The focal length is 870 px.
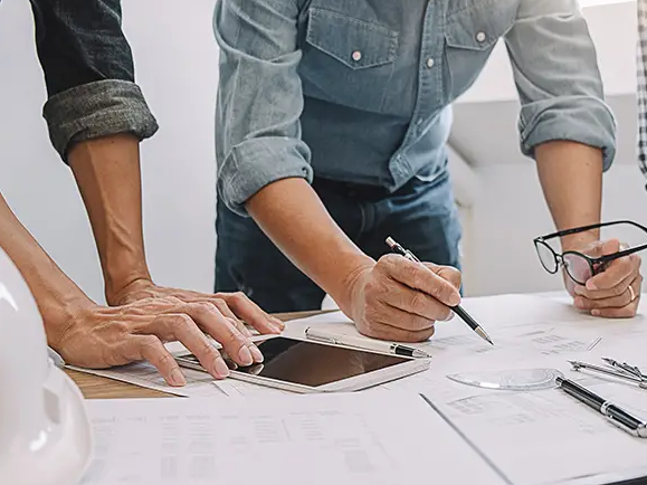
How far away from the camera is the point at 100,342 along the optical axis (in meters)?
0.74

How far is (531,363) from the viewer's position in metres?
0.74

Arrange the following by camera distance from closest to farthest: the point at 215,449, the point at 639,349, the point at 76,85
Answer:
the point at 215,449, the point at 639,349, the point at 76,85

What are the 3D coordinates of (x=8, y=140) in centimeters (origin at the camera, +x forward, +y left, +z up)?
(158, 57, 19)

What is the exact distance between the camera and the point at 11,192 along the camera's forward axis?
1591mm

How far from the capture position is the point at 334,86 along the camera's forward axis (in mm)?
1171

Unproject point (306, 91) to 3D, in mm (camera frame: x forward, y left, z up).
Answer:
(1199, 23, 210)

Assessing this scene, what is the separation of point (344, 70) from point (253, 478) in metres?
0.77

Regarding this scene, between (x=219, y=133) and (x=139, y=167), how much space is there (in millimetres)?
124

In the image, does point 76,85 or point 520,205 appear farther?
point 520,205

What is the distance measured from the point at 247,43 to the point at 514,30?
427 millimetres

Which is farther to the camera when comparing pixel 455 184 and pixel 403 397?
pixel 455 184

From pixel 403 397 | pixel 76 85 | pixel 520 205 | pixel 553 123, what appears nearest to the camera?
pixel 403 397

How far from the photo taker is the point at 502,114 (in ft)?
6.72

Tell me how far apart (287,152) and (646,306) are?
471 millimetres

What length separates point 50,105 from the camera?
3.36ft

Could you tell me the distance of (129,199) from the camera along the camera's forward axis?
103cm

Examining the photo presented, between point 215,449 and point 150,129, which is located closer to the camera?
point 215,449

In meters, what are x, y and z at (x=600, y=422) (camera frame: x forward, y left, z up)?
(0.57, -0.18, -0.12)

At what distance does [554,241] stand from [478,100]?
0.95m

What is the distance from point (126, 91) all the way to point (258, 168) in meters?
0.18

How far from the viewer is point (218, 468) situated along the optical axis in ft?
1.59

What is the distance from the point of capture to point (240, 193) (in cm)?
103
